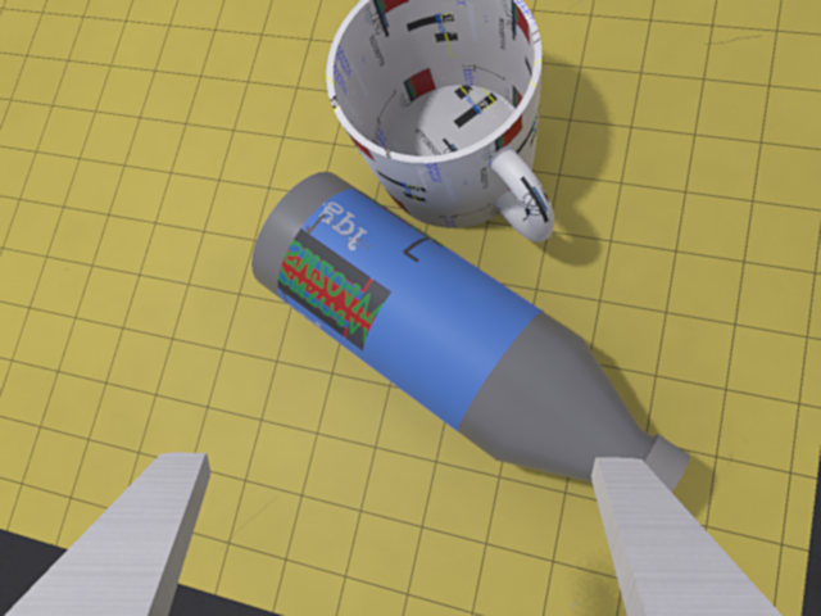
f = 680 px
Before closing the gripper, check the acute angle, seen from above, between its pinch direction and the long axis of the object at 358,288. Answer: 36°
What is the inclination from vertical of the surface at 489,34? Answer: 2°
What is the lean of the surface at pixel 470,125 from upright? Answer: 90°
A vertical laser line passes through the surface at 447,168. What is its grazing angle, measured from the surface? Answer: 1°
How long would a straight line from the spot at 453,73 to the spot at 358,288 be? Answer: 128 millimetres
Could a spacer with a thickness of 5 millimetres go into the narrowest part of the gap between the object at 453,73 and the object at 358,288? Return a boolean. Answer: True
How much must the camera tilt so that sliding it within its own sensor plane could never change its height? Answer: 17°
